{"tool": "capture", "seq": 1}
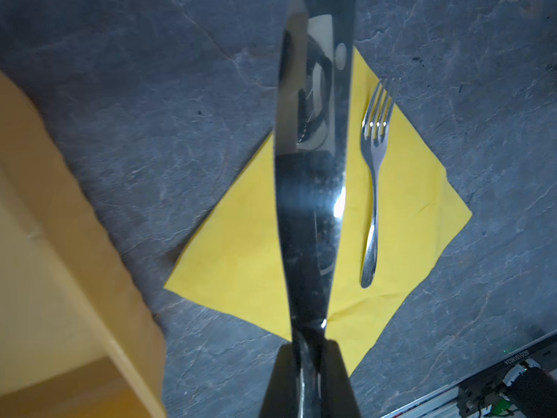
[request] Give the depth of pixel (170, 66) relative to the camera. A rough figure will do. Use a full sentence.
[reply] Pixel (170, 66) sits 15cm from the camera.
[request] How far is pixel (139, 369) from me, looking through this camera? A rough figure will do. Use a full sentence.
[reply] The scene depth at pixel (139, 369) is 14cm.
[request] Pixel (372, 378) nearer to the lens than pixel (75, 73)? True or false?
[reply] false
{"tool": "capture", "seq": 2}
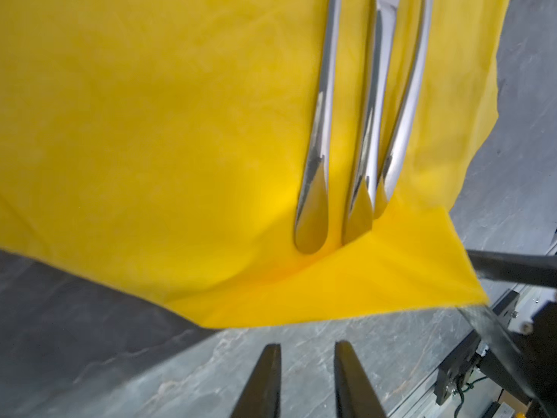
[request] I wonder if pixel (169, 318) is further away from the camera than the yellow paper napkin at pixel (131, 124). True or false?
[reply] true
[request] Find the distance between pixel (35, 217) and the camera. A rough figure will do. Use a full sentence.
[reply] Along the camera's viewing axis, pixel (35, 217) is 6cm out.
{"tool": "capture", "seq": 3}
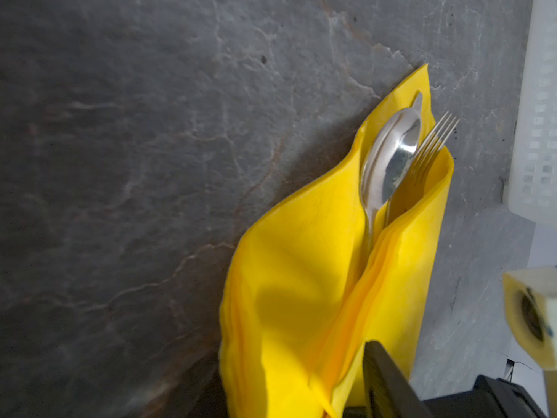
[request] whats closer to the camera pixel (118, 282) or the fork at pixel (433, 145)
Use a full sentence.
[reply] Between pixel (118, 282) and the fork at pixel (433, 145), the one closer to the camera is pixel (118, 282).
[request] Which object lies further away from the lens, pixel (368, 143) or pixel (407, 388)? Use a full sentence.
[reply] Of pixel (368, 143) and pixel (407, 388), the more remote from the camera is pixel (368, 143).
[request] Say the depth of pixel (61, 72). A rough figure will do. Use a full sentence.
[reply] Measured from the camera, pixel (61, 72) is 6cm away.
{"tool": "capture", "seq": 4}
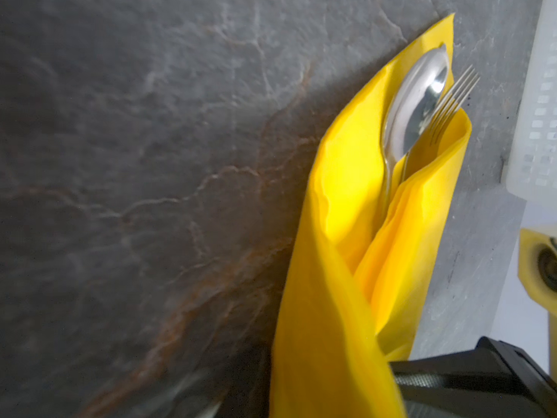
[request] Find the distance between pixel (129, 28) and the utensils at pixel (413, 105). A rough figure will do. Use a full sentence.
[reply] The direct distance between pixel (129, 28) and the utensils at pixel (413, 105) works out to 10cm.
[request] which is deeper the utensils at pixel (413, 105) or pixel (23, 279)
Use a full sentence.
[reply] As for the utensils at pixel (413, 105) and pixel (23, 279), the farther away is the utensils at pixel (413, 105).
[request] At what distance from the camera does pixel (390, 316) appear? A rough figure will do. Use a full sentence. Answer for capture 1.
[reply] Along the camera's viewing axis, pixel (390, 316) is 25cm out.
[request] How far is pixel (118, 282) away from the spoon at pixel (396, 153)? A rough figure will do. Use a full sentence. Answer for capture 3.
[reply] The direct distance between pixel (118, 282) and the spoon at pixel (396, 153) works out to 11cm.
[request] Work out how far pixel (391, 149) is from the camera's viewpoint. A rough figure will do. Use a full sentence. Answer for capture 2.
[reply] The distance from the camera to pixel (391, 149) is 11cm.
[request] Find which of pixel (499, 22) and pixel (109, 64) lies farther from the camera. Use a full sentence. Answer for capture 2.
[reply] Between pixel (499, 22) and pixel (109, 64), the more distant from the lens is pixel (499, 22).
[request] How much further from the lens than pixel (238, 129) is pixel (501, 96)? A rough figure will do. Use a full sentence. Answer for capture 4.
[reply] Depth-wise, pixel (501, 96) exceeds pixel (238, 129) by 14cm.
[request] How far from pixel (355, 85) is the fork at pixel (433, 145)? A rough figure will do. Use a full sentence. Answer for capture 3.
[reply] The fork at pixel (433, 145) and pixel (355, 85) sit about 7cm from each other.
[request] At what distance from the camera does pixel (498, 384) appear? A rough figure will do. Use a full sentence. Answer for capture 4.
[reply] Pixel (498, 384) is at a depth of 11cm.
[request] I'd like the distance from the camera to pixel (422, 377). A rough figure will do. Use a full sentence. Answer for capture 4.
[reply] From the lens, pixel (422, 377) is about 12cm away.
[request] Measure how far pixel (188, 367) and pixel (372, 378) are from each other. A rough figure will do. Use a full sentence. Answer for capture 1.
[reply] As the crow flies, pixel (188, 367) to pixel (372, 378) is 20cm.
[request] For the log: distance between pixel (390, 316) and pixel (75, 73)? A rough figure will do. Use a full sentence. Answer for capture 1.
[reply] Between pixel (390, 316) and pixel (75, 73), the distance is 30cm.
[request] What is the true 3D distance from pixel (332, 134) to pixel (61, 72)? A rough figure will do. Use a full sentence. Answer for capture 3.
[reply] The distance from pixel (332, 134) to pixel (61, 72) is 8cm.
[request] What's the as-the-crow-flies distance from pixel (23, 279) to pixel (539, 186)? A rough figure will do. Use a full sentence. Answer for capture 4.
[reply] Measured point to point, pixel (23, 279) and pixel (539, 186) are 36cm apart.
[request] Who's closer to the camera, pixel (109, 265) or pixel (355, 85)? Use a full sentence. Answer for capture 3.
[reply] Looking at pixel (109, 265) and pixel (355, 85), what sits nearer the lens is pixel (109, 265).
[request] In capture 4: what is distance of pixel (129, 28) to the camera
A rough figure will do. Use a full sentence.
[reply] Pixel (129, 28) lies at roughly 6cm from the camera.
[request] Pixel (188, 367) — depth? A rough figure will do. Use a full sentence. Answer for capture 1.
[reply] The z-distance from the camera to pixel (188, 367) is 23cm.
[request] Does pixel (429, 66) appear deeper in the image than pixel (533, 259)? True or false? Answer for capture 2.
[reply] true
